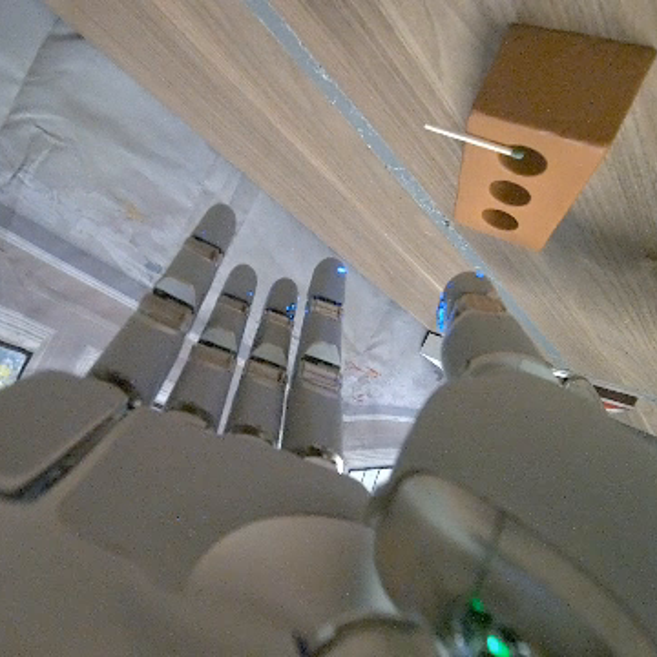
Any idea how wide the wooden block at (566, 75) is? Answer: 2.1 inches
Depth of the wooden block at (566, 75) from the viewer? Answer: 6.4 inches
